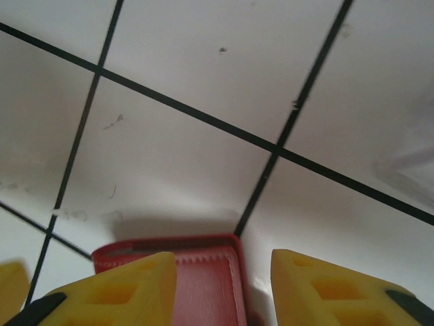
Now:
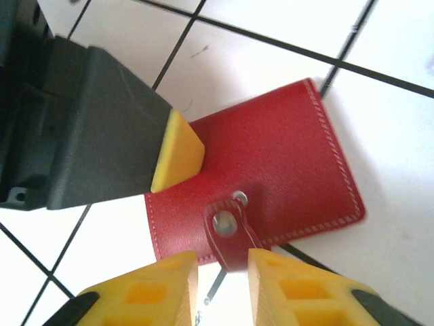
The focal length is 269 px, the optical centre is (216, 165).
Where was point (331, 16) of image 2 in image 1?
[267, 85]
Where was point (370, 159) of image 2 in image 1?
hidden
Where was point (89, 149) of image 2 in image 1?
out of view
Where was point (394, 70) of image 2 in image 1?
[338, 164]
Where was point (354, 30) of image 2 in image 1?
[295, 108]
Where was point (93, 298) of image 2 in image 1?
on the gripper
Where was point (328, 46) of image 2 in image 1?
[265, 127]
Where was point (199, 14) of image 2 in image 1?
[104, 67]
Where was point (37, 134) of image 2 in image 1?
out of view
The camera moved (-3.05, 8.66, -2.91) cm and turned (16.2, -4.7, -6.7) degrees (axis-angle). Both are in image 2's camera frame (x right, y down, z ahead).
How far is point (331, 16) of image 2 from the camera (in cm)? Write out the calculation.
Match in image 1: (267, 85)
Lens distortion: small
With the camera's turn undone = (267, 85) rotated by (-16.2, 4.7, 6.7) degrees = (292, 170)
Shift in y = 170 - 16 = 154 px
Pixels from centre = 170 - 165 = 5 px
Depth = (focal length * move down - pixels from centre * move ahead) / shift = (269 * 8.66 - 5 * (-2.91)) / 154 = (2329.54 - (-14.55)) / 154 = 2344.09 / 154 = 15.2 cm
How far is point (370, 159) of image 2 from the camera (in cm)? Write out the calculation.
Match in image 1: hidden, so can't triangulate
Estimated depth ~ 13.2 cm
